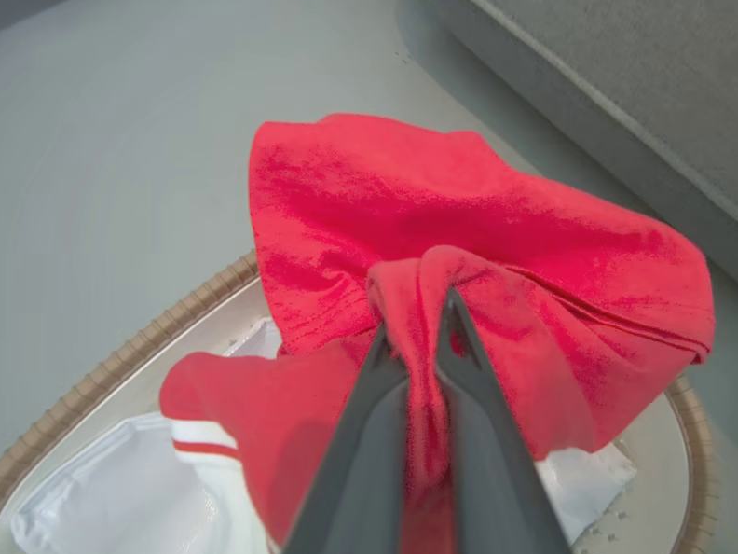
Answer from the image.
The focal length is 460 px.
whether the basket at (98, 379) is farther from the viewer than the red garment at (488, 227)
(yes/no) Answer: Yes.
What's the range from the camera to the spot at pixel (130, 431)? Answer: 9.8 in.
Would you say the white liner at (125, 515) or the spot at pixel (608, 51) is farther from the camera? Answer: The spot at pixel (608, 51).
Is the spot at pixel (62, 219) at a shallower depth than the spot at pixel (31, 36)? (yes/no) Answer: Yes.
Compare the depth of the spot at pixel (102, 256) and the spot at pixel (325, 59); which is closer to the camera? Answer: The spot at pixel (102, 256).
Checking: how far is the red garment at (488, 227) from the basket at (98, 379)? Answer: 7.7 in.
